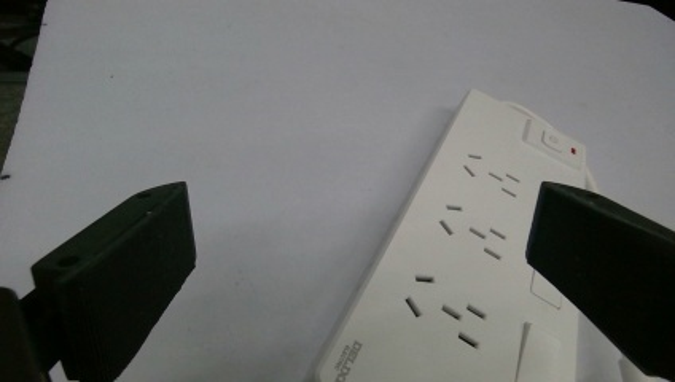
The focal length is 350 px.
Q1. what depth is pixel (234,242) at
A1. Roughly 16.0 centimeters.

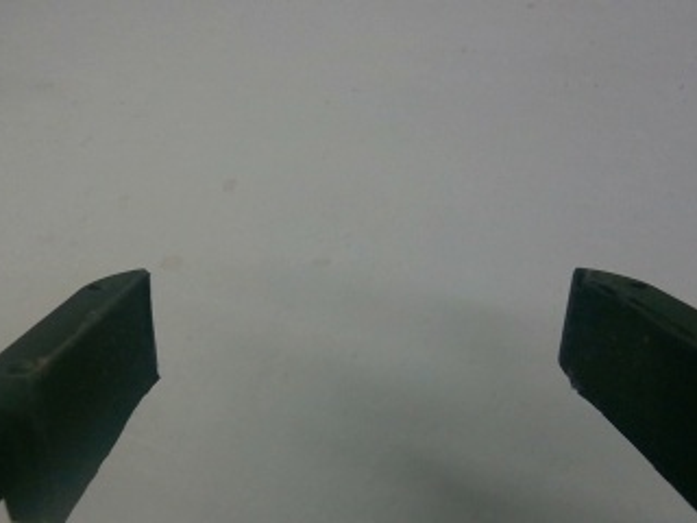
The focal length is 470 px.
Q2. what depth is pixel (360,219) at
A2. Roughly 17.1 centimeters.

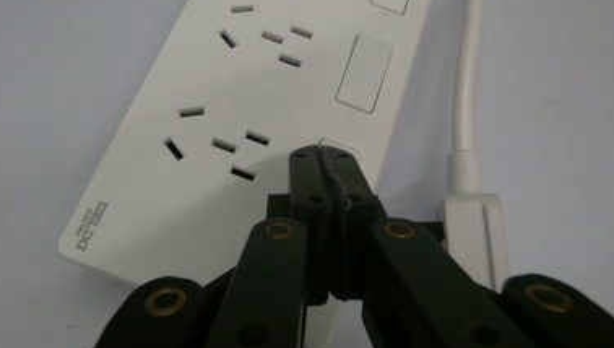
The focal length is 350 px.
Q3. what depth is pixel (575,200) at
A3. Roughly 15.3 centimeters.

